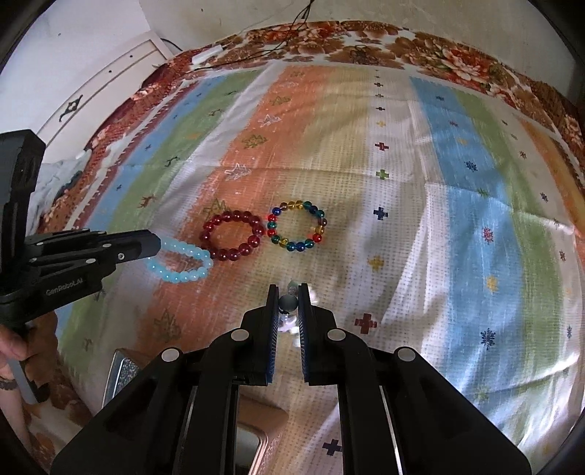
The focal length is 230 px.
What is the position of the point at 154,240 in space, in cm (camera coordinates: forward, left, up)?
(15.4, 10.9, -0.1)

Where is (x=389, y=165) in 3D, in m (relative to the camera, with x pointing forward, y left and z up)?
(0.256, -0.124, 0.094)

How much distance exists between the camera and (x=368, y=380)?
54 millimetres

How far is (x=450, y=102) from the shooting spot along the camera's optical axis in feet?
1.070

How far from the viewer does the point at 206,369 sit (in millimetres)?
59

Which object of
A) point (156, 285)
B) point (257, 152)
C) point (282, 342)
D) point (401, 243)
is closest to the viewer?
point (282, 342)

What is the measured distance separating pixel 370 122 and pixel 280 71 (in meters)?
0.338

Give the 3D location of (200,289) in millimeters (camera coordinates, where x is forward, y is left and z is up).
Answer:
(219, 96, -53)

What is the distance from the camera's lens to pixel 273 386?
161 millimetres

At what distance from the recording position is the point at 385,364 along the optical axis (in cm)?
6.4

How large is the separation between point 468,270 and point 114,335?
1.358 ft

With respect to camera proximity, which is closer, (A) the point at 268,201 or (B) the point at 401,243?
(B) the point at 401,243

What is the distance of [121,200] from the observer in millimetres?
320

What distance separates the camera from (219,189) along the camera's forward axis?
0.936 ft

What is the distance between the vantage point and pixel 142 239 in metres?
0.144

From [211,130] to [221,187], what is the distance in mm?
166

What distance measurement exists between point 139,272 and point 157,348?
101mm

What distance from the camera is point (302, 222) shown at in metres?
0.240

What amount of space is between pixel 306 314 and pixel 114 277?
0.293m

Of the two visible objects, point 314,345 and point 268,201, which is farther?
point 268,201

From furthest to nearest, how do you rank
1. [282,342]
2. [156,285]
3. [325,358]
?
[156,285]
[282,342]
[325,358]

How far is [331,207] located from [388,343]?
15.0cm
